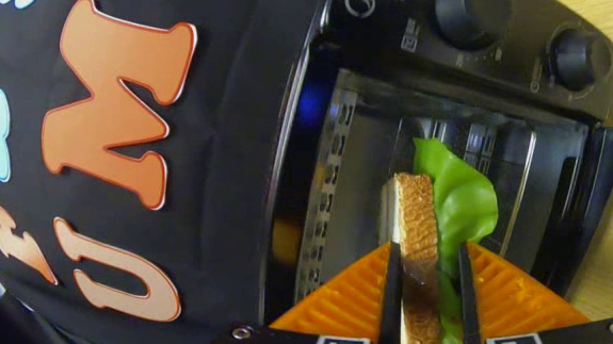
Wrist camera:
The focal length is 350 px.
Check whether the distance from the camera to the sandwich at <423, 240> is below 230 millimeters. Reply YES or NO. YES.
How far does the camera sit from the open toaster oven at <468, 17> (millimetres)? Roughly is fine. Leave out the unit. 101
Which one's further back, pixel <419, 265> or pixel <246, 56>? pixel <246, 56>
Please determine how far apart the open toaster oven at <468, 17> and the sandwich at <423, 240> are. In millimetres, please. Roughly is fine. Leave out the unit. 101
Does the gap between the lens and pixel <164, 20> exceed 780 millimeters? Reply YES or NO. NO.
